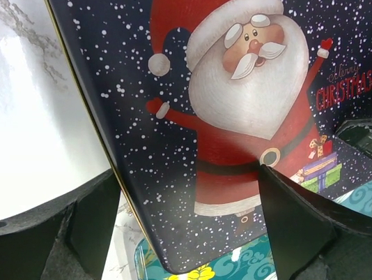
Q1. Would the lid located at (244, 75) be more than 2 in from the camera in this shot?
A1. Yes

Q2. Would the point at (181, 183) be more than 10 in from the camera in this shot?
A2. No

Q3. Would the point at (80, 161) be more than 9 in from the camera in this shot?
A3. No

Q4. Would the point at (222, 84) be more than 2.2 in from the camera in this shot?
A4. Yes

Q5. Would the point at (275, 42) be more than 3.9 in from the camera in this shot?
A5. Yes

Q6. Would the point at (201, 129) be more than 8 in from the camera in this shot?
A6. No

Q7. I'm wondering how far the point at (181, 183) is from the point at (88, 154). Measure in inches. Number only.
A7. 3.2

